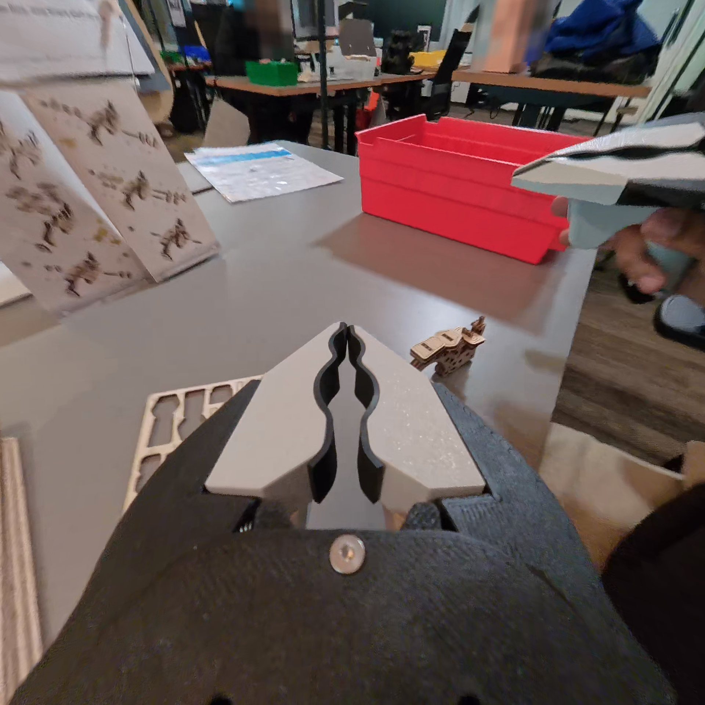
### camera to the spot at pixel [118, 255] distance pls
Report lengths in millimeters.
approx. 295 mm

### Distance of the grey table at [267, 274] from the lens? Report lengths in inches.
approx. 13.4 in

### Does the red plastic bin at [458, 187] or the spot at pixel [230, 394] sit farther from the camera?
the red plastic bin at [458, 187]

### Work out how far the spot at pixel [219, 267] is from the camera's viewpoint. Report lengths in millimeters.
approx. 349 mm

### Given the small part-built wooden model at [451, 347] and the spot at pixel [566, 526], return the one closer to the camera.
the spot at pixel [566, 526]

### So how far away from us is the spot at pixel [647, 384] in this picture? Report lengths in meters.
approx. 1.172 m

